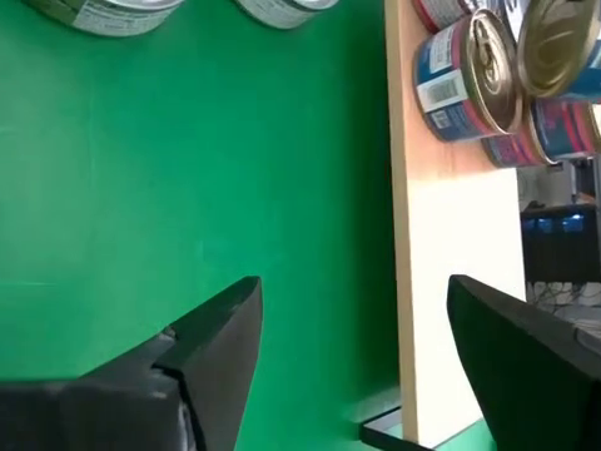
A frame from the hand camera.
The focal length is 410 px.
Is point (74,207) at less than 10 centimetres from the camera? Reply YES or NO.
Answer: NO
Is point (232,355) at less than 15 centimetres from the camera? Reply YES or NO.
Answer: YES
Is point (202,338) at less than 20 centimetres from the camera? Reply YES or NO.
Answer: YES
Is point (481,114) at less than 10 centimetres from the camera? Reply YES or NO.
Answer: NO
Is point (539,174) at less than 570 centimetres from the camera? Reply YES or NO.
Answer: YES
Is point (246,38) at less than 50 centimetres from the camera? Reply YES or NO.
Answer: YES
